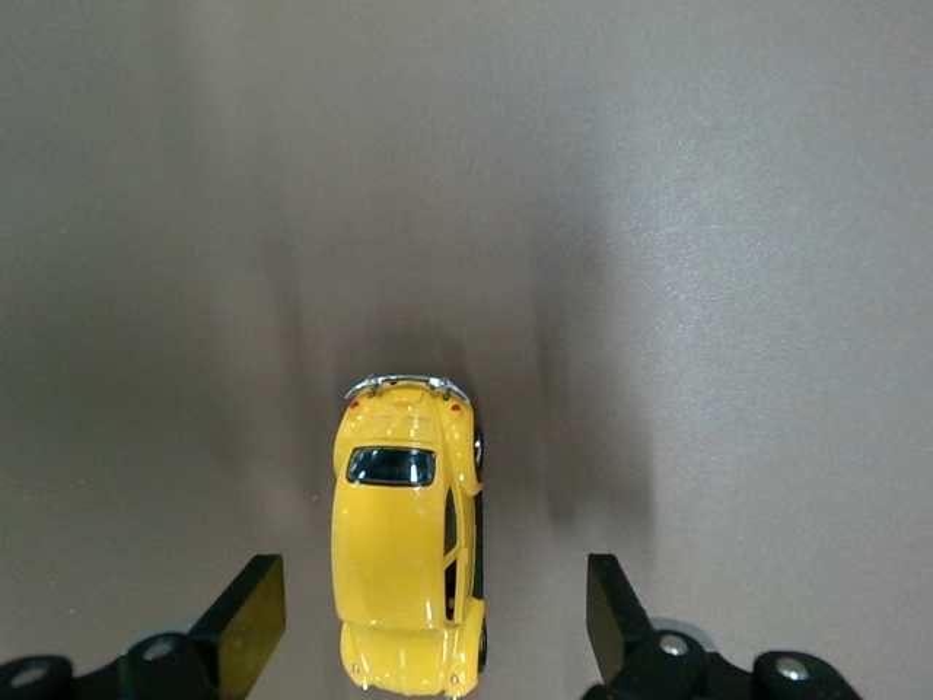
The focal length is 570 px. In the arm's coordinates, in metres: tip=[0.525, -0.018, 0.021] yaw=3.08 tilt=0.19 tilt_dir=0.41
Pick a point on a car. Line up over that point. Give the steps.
Car: pixel (406, 524)
Going straight down, the gripper lands at: (435, 570)
Gap right in the image: about -0.008 m
Gap up in the image: about 0.016 m
Image right, in the arm's axes = (cos(yaw), sin(yaw)) = (cos(3.08), sin(3.08)) = (-0.998, 0.062)
Image up, in the arm's axes = (-sin(yaw), cos(yaw)) = (-0.062, -0.998)
Move = gap right * image right + gap up * image up = -0.008 * (-0.998, 0.062) + 0.016 * (-0.062, -0.998) = (0.007, -0.016) m
Goal = tip + move = (0.525, -0.018) + (0.007, -0.016) = (0.532, -0.034) m
Length of the move = sqrt(0.007^2 + (-0.016)^2) = 0.017 m
Already lined up (within 0.02 m)? 0.017 < 0.02, so yes
